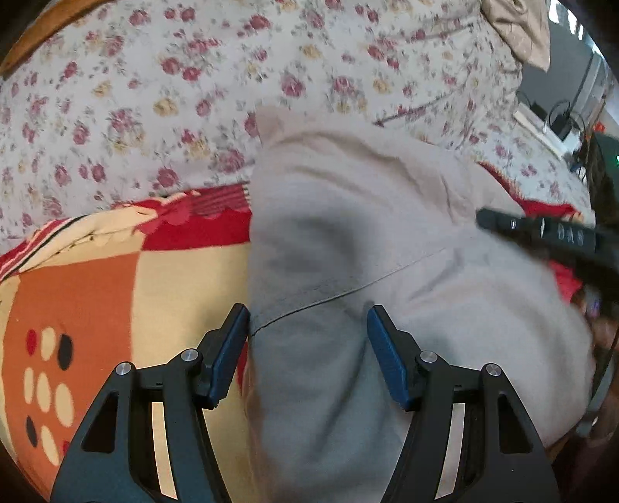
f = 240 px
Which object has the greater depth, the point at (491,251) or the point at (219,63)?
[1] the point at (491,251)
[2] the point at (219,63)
2
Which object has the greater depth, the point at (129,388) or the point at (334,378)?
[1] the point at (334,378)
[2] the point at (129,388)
1
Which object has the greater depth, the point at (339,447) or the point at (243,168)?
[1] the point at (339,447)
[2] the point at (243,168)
2
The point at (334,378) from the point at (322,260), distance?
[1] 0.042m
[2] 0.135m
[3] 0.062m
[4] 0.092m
3
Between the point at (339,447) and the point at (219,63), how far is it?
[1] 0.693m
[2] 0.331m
2
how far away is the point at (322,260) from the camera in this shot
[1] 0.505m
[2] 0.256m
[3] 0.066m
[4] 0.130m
4
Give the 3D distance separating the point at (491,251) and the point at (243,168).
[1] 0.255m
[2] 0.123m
1
